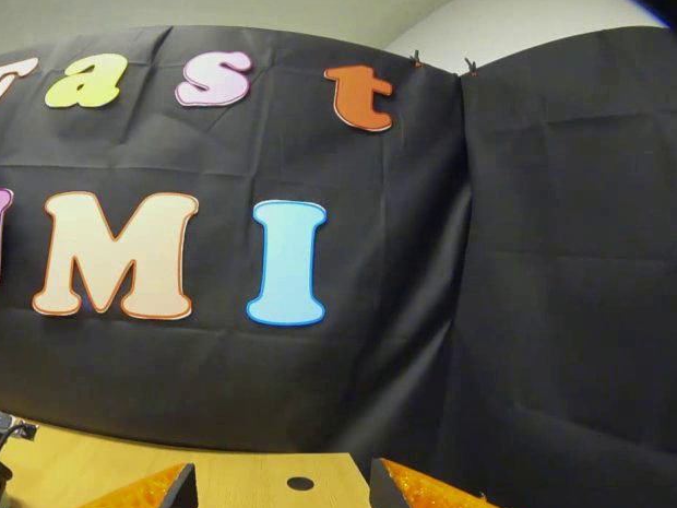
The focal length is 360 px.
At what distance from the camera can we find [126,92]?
28.59 inches

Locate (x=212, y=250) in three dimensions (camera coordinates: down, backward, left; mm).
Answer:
(-14, -735, 274)

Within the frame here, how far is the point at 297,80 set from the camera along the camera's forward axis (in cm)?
88.8

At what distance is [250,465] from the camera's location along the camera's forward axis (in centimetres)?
61.8

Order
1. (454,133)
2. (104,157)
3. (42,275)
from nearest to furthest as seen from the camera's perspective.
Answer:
(42,275)
(104,157)
(454,133)

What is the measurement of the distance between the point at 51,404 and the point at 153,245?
0.506m

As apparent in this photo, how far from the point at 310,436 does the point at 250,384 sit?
22.3 centimetres

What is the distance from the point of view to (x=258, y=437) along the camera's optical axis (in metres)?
0.689

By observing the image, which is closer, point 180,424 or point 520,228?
point 180,424

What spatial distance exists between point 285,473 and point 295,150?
863mm

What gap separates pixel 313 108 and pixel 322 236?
0.410 meters

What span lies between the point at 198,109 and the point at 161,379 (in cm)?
75.9

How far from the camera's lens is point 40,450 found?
16.88 inches

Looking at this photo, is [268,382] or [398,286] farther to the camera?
[398,286]

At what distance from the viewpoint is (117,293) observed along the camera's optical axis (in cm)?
63.3

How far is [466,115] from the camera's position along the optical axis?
0.997 m

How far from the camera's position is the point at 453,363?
2.848 feet

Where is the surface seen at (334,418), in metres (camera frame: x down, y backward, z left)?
(0.448, -0.762, -0.001)

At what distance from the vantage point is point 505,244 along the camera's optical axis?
799 millimetres

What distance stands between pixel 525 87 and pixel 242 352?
1.062 metres

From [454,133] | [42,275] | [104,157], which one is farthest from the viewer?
[454,133]

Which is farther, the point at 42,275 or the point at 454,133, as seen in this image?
the point at 454,133

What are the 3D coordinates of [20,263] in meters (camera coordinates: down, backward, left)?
(-0.016, -0.546, 0.701)
